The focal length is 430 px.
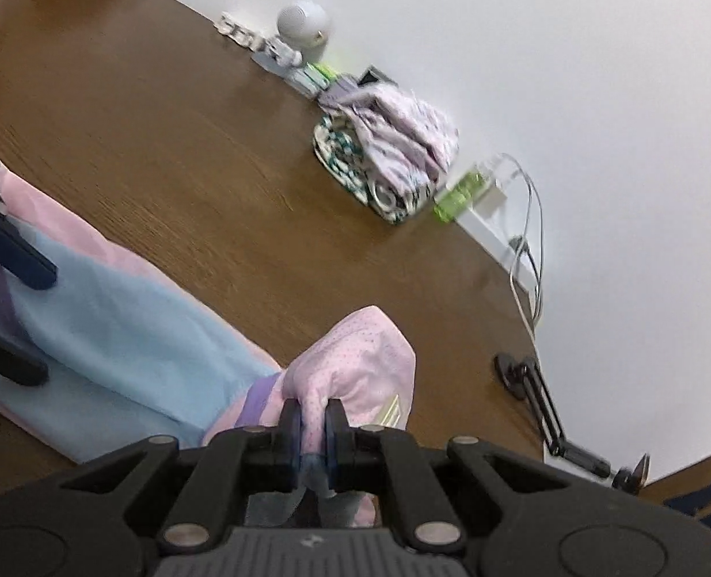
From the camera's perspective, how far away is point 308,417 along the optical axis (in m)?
0.136

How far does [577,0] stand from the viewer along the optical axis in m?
0.485

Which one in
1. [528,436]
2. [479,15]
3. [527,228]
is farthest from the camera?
[527,228]

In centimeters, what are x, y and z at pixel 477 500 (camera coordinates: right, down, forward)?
(2.4, 3.9, 7.1)

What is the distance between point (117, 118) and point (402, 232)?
0.332 metres

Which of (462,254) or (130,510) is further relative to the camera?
(462,254)

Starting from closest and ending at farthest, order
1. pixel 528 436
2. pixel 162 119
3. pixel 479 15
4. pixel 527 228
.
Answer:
pixel 162 119, pixel 528 436, pixel 479 15, pixel 527 228

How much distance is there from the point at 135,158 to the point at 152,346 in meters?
0.177

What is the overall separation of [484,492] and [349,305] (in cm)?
27.7

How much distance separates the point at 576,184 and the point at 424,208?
269 millimetres

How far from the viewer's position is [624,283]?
660 mm

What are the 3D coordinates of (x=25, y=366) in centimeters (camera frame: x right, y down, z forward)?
(-13.7, 3.2, 13.8)

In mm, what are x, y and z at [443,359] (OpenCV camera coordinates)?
(80, 64, 380)

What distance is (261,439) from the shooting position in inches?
3.97

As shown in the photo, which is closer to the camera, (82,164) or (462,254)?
(82,164)

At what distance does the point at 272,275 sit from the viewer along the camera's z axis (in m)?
0.307

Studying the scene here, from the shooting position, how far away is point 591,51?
0.517m

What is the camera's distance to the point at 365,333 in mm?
172

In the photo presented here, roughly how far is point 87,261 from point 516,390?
1.331ft

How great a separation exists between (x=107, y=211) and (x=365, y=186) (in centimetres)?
29.7

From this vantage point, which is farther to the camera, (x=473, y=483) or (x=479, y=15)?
(x=479, y=15)

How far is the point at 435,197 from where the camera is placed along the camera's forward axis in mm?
654

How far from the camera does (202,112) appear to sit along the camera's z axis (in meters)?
0.402
